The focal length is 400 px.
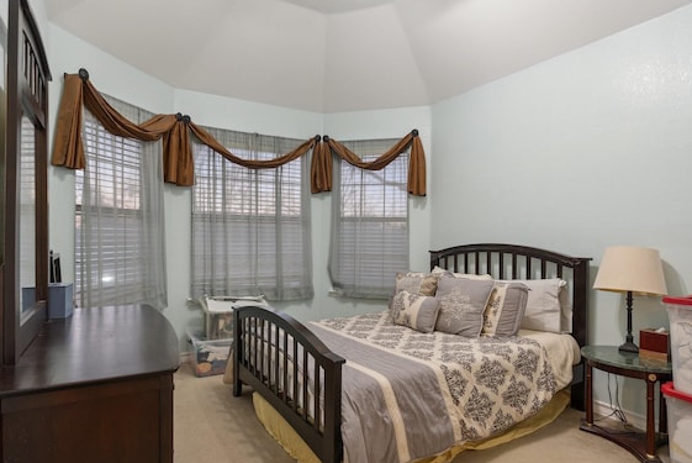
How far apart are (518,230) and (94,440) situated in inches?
129

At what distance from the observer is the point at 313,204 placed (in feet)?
15.2

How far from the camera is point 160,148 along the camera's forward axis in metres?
3.63

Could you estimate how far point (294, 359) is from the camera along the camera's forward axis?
215cm

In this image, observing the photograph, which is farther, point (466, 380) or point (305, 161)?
point (305, 161)

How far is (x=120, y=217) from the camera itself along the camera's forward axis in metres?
3.31

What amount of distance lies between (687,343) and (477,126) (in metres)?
2.39

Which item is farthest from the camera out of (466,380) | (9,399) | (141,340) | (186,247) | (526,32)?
(186,247)

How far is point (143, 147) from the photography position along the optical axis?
11.5ft

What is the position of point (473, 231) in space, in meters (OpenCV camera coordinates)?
(1.20, 0.00, 3.85)

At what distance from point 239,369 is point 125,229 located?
1.56m

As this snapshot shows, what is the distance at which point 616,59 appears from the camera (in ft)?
9.44

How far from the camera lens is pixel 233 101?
164 inches

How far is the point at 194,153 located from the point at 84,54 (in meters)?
1.19

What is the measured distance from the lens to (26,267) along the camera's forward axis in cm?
155

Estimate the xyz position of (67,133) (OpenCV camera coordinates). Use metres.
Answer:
(-1.95, -0.68, 2.76)

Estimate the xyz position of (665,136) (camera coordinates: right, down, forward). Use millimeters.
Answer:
(2021, -600, 2618)

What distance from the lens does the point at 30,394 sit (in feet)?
3.40

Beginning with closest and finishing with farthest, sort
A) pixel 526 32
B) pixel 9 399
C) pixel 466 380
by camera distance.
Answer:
pixel 9 399
pixel 466 380
pixel 526 32

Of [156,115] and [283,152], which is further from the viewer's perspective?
[283,152]

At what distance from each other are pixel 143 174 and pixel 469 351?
301cm

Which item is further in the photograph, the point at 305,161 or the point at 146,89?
the point at 305,161

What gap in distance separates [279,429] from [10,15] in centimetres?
224
